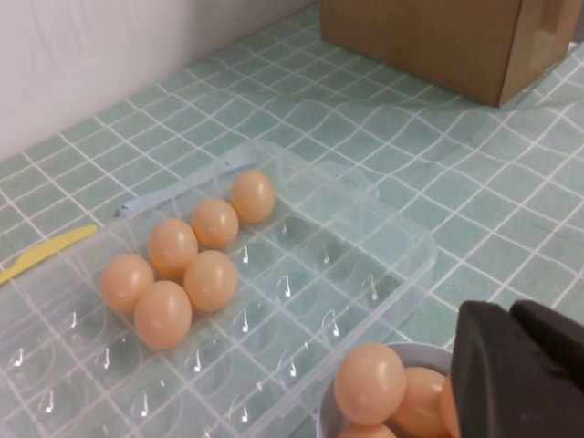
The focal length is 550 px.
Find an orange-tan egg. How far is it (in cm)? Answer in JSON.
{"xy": [173, 246], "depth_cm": 45.4}
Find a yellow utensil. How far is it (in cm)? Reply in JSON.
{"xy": [51, 246], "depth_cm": 51.9}
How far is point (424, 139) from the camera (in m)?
0.601
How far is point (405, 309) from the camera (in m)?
0.419
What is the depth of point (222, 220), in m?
0.483
